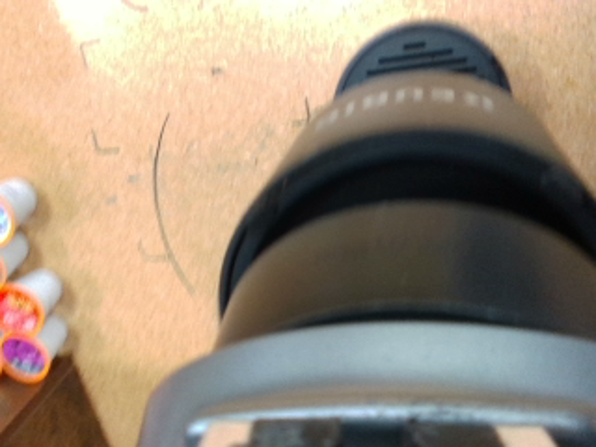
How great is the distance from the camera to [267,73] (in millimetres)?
422

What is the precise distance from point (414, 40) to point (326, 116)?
20.4cm

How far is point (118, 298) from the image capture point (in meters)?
0.53

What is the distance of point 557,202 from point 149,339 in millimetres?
466

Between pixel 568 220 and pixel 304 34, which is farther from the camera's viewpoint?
pixel 304 34

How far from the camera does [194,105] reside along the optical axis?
442 mm

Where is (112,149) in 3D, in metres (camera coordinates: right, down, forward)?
(-0.160, -0.060, 0.470)

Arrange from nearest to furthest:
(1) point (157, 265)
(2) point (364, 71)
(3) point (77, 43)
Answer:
(2) point (364, 71)
(3) point (77, 43)
(1) point (157, 265)

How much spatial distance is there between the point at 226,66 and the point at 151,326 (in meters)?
0.26

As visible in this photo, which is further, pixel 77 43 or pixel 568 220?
pixel 77 43

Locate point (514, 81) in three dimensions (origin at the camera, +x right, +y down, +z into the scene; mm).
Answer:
(142, -97, 393)

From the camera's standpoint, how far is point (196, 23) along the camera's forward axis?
1.367 ft

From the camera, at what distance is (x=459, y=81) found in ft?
0.62

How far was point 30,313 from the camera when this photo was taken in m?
0.50

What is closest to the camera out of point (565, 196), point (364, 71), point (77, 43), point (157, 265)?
point (565, 196)

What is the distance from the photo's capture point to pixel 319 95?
422mm

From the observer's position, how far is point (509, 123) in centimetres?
16.0

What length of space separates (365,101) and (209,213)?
315 millimetres

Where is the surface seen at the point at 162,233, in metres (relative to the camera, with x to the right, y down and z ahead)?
(-0.125, 0.010, 0.494)

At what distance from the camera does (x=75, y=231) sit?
51.0 centimetres

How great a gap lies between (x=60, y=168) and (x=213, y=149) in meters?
0.14

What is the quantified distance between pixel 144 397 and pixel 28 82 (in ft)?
1.03

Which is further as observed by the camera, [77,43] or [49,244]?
[49,244]
